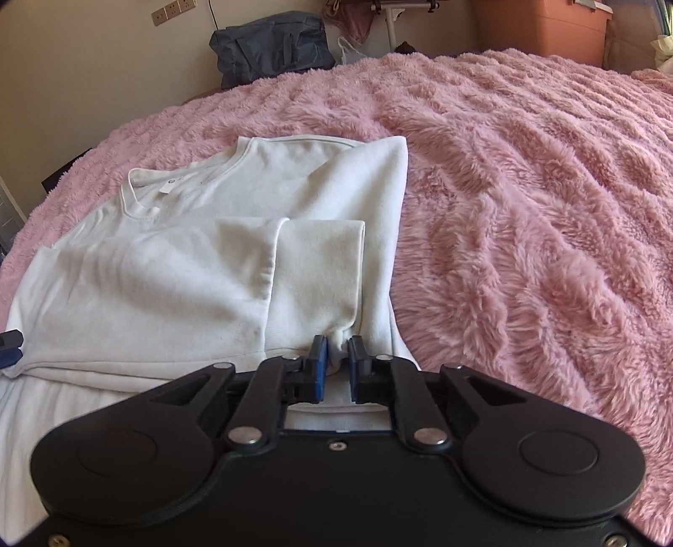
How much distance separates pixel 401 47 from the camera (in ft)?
3.34

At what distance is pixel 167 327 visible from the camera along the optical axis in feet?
0.57

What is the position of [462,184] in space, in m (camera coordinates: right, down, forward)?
(0.098, -0.067, 0.225)

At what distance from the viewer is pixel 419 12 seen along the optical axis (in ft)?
3.37

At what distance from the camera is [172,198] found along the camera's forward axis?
29.4cm

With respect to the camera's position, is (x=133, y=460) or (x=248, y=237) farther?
(x=248, y=237)

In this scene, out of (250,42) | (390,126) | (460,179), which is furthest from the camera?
(250,42)

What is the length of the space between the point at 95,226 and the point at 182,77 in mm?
1472

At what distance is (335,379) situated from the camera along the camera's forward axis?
0.13 metres

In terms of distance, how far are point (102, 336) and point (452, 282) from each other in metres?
0.24

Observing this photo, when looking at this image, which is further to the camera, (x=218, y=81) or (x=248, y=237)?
(x=218, y=81)

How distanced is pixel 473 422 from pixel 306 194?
211 millimetres

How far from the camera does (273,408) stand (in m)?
0.07

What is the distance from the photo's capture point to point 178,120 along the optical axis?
596mm

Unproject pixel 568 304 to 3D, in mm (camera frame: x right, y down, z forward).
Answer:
(125, 19, 135)

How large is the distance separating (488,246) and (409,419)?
141 millimetres

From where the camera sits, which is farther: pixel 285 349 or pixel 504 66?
pixel 504 66

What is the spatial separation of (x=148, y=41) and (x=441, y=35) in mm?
1519

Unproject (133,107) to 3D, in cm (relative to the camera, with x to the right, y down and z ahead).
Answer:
(-119.7, -96.1, 136.1)

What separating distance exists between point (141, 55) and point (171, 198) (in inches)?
65.60

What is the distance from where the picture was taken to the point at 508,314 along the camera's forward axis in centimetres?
14.4

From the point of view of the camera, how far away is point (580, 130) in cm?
23.2

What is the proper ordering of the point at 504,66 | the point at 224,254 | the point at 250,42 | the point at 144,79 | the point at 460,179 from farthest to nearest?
the point at 144,79, the point at 250,42, the point at 504,66, the point at 460,179, the point at 224,254
